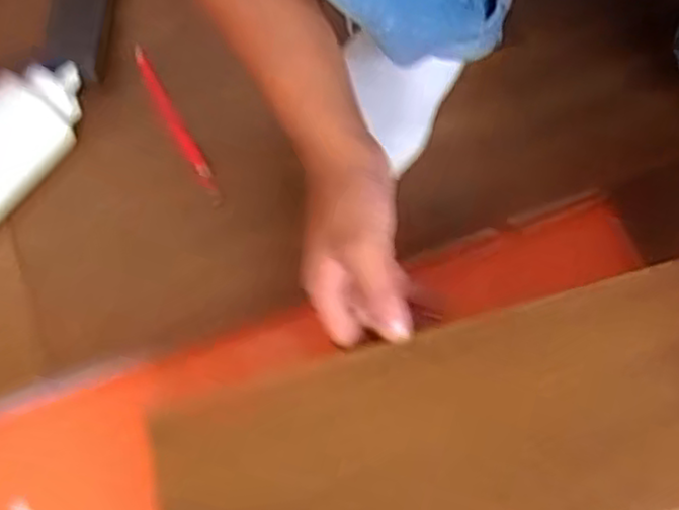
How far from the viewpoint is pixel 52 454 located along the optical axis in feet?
1.806

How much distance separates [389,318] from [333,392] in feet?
0.262

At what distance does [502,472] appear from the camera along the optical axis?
448 millimetres

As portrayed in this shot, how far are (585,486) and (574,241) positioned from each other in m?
0.210

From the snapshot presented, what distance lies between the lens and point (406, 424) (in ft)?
1.559

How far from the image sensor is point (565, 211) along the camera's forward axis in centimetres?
56.8

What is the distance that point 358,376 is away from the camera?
492 mm

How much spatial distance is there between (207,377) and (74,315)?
0.108m

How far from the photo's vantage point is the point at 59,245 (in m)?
0.608

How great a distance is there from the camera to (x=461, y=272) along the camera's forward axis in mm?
561

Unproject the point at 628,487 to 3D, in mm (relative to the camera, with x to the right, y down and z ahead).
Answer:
(180, 145, 409)

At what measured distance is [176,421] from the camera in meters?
0.488

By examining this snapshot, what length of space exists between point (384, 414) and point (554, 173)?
0.837 ft

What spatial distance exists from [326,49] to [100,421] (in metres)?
0.317

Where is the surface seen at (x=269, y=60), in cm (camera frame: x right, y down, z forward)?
(-3.8, -11.5, 45.4)

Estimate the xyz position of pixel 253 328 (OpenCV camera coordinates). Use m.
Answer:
(-0.066, 0.062, 0.591)

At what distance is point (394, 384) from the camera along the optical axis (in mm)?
486
